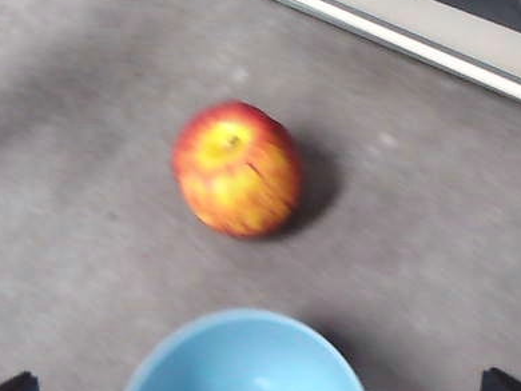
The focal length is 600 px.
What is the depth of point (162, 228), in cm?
39.3
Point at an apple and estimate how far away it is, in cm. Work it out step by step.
Location: (235, 160)
Opposite edges: (207, 108), (269, 231)
Size in the image = √((269 − 207)² + (231 − 108)²) = 138 px
Actual size ≈ 7.8 cm
Depth = focal length × actual size ÷ size in the image = 600 × 7.8 ÷ 138 = 33.9 cm
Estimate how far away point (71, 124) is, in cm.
46.0
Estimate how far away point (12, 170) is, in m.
0.455
